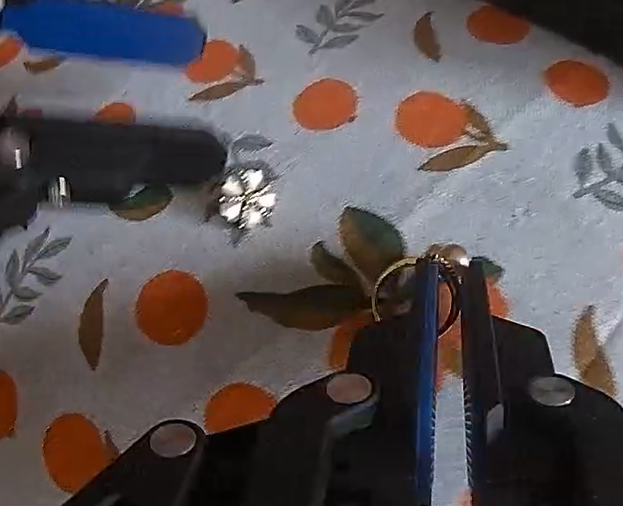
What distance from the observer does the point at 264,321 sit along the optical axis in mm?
142

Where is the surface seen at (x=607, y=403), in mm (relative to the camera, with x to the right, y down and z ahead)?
(42, 25, 74)

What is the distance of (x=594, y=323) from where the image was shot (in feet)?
0.40

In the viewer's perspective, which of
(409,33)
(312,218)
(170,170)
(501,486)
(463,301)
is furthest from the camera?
(409,33)

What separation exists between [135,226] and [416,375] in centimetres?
10.5

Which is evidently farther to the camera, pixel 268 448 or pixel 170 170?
pixel 170 170

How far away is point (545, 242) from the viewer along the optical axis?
13.6 centimetres

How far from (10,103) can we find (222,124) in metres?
0.10

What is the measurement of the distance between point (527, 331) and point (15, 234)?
0.16 m

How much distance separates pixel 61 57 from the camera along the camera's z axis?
0.21 m

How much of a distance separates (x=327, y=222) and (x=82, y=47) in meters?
0.09

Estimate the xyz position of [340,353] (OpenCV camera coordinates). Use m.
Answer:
(0.006, 0.024, 0.134)

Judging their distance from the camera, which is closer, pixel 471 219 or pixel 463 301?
pixel 463 301

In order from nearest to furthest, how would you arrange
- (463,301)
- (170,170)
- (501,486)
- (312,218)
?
1. (501,486)
2. (463,301)
3. (170,170)
4. (312,218)

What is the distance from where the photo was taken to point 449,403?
0.407 feet

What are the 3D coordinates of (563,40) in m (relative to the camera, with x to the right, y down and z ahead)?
(0.084, -0.070, 0.165)

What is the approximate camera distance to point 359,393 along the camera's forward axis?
84 mm

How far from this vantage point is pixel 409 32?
0.18 meters

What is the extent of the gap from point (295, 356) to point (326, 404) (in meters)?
0.05

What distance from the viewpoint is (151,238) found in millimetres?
160

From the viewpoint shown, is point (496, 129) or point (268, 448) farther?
point (496, 129)

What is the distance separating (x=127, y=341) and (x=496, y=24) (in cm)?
15.5

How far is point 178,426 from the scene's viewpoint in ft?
0.27
